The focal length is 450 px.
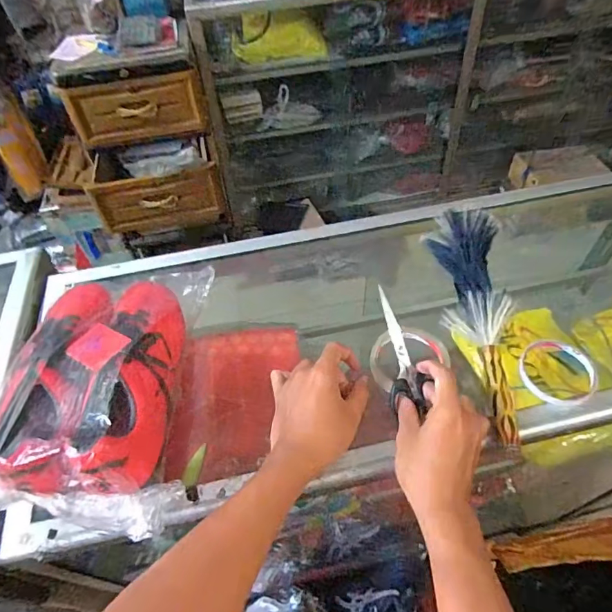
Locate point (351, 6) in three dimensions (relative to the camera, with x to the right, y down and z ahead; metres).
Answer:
(0.154, -1.019, 1.516)

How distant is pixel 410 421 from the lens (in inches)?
18.23

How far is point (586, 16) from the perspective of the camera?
168.0 centimetres

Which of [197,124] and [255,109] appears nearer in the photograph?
[197,124]

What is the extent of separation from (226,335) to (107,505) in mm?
385

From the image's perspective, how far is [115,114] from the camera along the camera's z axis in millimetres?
1417

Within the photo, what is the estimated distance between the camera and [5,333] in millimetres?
567

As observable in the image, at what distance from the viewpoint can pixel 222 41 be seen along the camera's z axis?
1497 mm

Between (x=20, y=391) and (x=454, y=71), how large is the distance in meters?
1.80

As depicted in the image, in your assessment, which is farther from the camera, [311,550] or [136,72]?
[136,72]

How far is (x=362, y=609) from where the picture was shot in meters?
1.03

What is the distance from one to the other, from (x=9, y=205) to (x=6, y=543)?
1814 millimetres

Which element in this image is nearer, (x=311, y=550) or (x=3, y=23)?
(x=311, y=550)

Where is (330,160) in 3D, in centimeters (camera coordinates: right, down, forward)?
(10.1, -60.0, 183.9)

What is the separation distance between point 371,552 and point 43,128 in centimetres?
179.5

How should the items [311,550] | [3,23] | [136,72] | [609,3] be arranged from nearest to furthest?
[311,550] < [136,72] < [3,23] < [609,3]

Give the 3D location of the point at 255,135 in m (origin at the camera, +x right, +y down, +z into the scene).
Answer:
(-0.193, -0.649, 1.691)

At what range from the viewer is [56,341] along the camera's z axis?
46.5cm

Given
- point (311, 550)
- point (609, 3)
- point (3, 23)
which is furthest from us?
point (609, 3)

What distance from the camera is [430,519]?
399 mm

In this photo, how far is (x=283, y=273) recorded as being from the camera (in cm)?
194.4

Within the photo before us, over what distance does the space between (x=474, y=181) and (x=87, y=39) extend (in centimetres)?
158.7

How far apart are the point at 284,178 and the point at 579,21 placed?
49.58 inches
